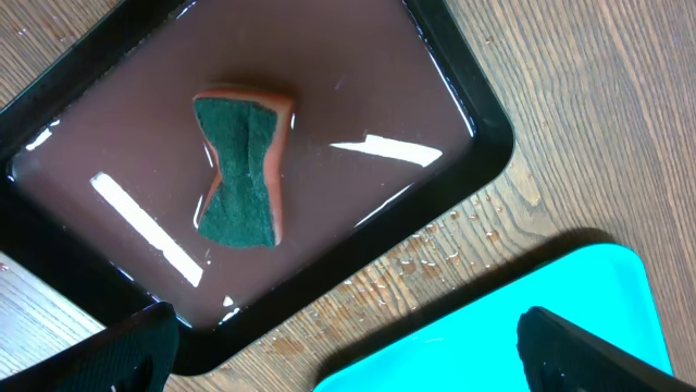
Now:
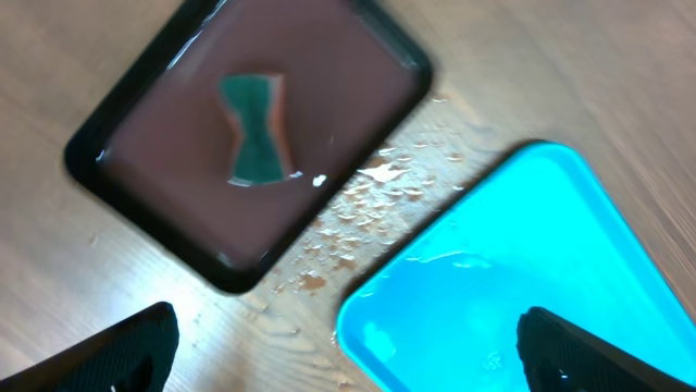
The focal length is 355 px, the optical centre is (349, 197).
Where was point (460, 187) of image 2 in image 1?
[490, 270]
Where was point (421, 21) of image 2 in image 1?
[500, 56]
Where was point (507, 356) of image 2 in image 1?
out of view
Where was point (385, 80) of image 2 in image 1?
[433, 129]
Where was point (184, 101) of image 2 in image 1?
[145, 111]
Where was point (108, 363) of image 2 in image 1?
on the gripper
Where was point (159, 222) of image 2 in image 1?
[96, 263]
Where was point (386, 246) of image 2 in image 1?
[385, 321]
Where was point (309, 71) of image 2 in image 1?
[331, 99]
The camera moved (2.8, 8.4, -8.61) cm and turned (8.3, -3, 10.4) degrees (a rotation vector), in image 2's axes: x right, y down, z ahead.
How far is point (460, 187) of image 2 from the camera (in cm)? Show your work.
Match in image 1: (490, 270)
Lens distortion: small
With the camera's turn undone = (490, 270) rotated by (-8.3, 3, -10.4) degrees = (534, 297)
Disparity in y = 297 - 187 = 110 px
Pixels from centre = 297 - 197 = 100 px
Depth = (focal length · move down - pixels from centre · move ahead) / disparity = (355 · 8.4 - 100 · (-8.61)) / 110 = (2982 - (-861)) / 110 = 3843 / 110 = 34.9 cm
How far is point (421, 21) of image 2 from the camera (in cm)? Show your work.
Match in image 1: (500, 56)
Lens distortion: small
With the camera's turn undone = (500, 56) rotated by (-8.3, 3, -10.4) degrees = (491, 85)
Disparity in x = 491 - 421 = 70 px
Pixels from centre = 491 - 349 = 142 px
Depth = (focal length · move right - pixels from centre · move ahead) / disparity = (355 · 2.8 - 142 · (-8.61)) / 70 = (994 - (-1222.62)) / 70 = 2216.62 / 70 = 31.7 cm
